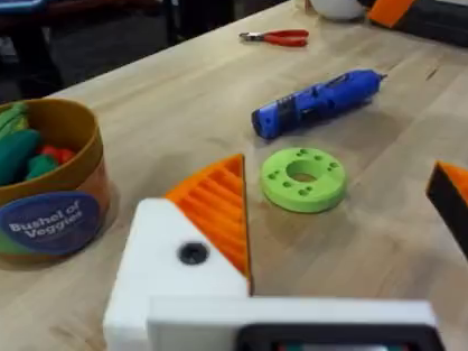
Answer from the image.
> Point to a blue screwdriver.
(319, 104)
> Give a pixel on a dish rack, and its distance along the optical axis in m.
dish rack not visible
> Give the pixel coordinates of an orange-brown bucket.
(16, 190)
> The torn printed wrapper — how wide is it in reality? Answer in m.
no torn printed wrapper visible
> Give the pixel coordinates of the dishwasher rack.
not in the image
